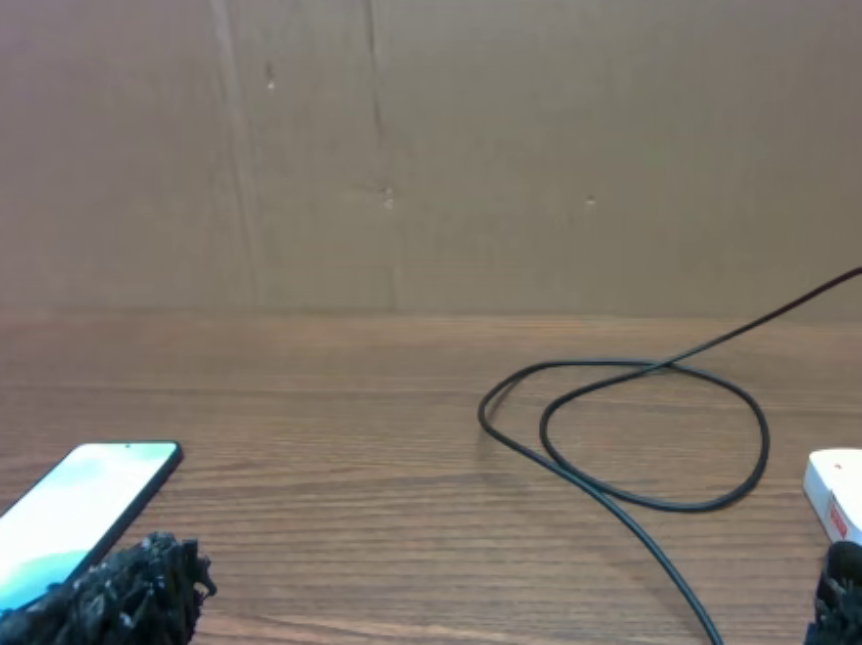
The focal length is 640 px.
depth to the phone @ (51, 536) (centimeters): 35.3
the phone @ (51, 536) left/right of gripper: left
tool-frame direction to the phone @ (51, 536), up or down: down
